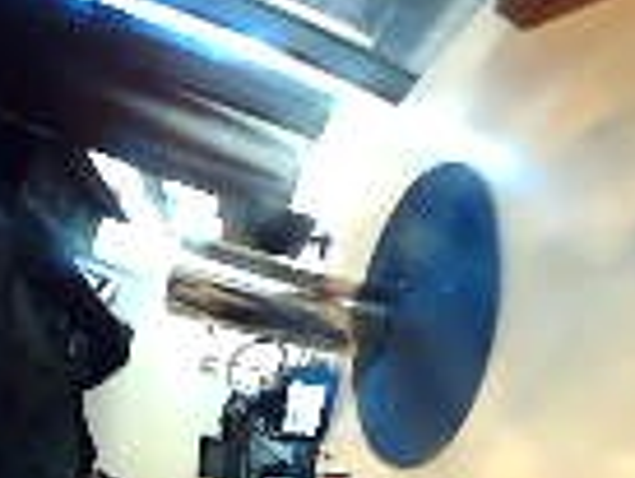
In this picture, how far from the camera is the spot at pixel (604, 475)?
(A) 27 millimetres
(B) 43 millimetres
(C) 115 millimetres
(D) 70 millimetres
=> (C)
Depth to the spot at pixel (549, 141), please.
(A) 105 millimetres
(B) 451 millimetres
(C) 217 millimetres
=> (C)
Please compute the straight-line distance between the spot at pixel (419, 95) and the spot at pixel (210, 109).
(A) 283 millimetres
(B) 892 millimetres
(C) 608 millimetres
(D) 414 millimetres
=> (D)
